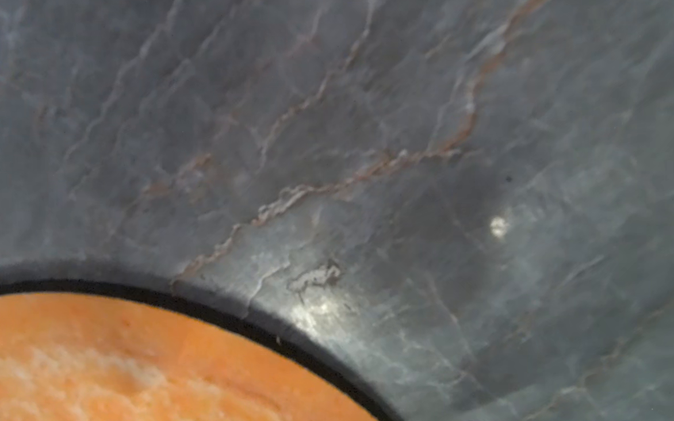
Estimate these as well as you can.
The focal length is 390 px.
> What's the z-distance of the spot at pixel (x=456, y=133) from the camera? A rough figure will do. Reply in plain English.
I'd estimate 0.08 m.
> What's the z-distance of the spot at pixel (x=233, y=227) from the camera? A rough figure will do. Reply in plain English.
I'd estimate 0.08 m.
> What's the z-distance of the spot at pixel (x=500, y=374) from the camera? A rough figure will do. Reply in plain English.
I'd estimate 0.10 m.
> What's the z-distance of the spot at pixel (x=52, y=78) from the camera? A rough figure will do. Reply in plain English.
I'd estimate 0.07 m.
